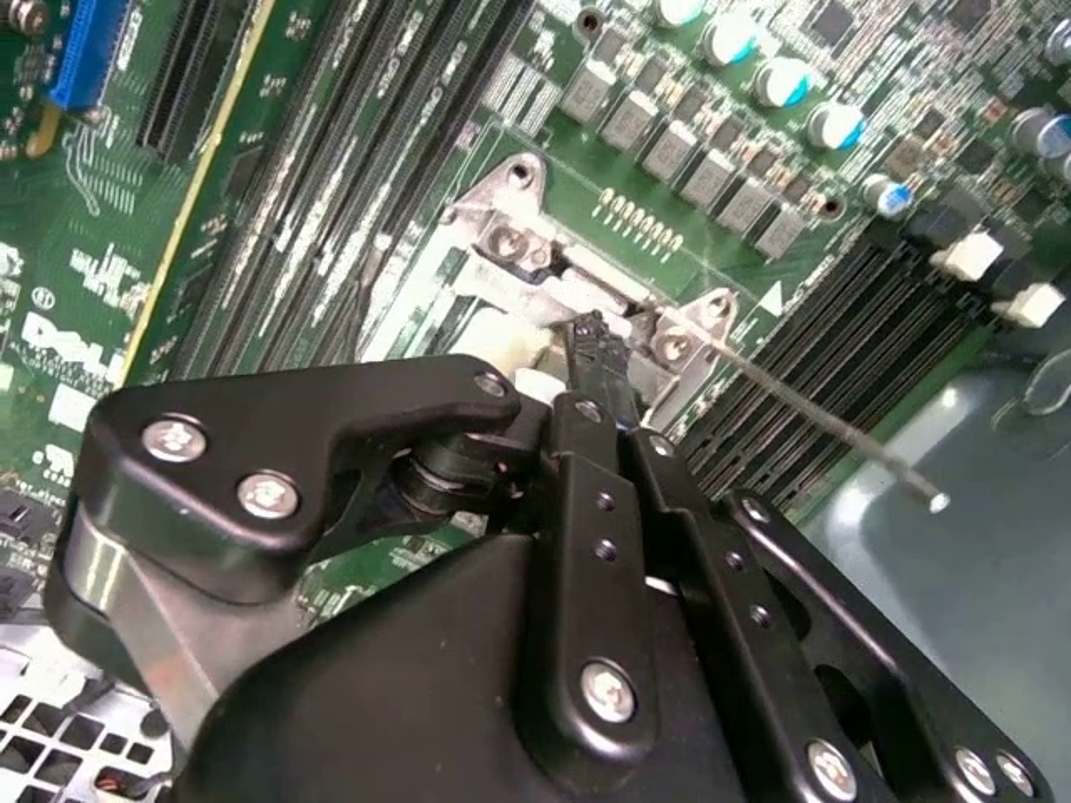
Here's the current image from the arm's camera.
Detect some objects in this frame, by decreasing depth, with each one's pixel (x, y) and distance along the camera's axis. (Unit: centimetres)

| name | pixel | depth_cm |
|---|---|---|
| perforated metal panel | [49, 753] | 23.0 |
| black RAM slot | [884, 317] | 15.6 |
| white connector | [543, 387] | 14.1 |
| blue-topped capacitor | [887, 196] | 13.9 |
| white connector | [1036, 303] | 13.9 |
| white connector | [971, 256] | 13.4 |
| blue-topped capacitor | [1040, 132] | 13.3 |
| blue-topped capacitor | [832, 126] | 13.2 |
| blue-topped capacitor | [778, 82] | 12.8 |
| blue slot connector | [94, 30] | 12.7 |
| black RAM slot | [204, 39] | 12.5 |
| blue-topped capacitor | [728, 39] | 12.5 |
| green motherboard | [196, 188] | 11.5 |

